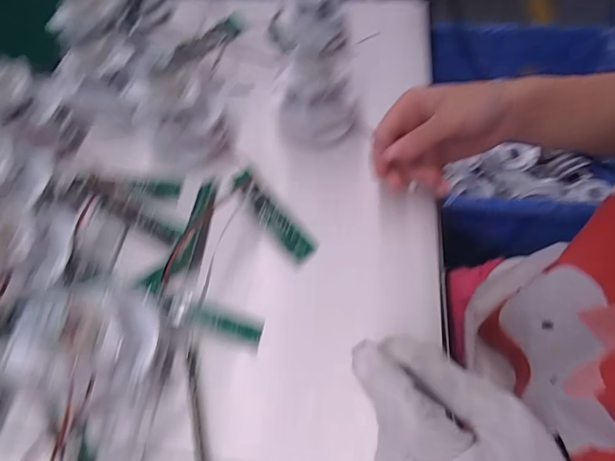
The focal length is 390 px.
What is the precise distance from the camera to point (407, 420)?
16.6cm

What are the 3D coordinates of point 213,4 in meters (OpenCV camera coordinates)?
(-0.112, -0.271, 0.471)

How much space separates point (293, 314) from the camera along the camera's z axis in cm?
27.6

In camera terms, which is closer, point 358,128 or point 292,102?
point 292,102

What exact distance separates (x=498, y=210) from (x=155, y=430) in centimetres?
48.5

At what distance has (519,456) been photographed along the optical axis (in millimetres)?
166

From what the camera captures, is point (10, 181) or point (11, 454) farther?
point (10, 181)

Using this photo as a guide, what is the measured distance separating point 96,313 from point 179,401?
0.271ft

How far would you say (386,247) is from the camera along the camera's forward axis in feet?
0.950

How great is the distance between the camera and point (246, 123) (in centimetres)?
38.1

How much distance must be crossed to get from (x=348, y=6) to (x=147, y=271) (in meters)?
0.339

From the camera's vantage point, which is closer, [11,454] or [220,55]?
[11,454]

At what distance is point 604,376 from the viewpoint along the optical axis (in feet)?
0.763

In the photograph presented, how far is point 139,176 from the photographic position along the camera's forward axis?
332 mm

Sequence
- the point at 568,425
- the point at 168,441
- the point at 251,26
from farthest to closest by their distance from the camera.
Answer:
the point at 251,26 → the point at 568,425 → the point at 168,441

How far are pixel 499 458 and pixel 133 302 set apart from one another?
0.212 m

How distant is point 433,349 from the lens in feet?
0.623

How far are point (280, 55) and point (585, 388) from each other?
0.372m

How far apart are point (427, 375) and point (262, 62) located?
32.8cm

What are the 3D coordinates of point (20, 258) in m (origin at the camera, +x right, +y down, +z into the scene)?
(-0.176, 0.017, 0.241)

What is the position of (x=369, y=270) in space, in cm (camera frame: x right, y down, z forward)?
(4.6, 2.9, 28.7)

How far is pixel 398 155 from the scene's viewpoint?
27.9 centimetres

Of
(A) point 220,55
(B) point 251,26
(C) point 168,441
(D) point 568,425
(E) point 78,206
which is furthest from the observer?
(B) point 251,26
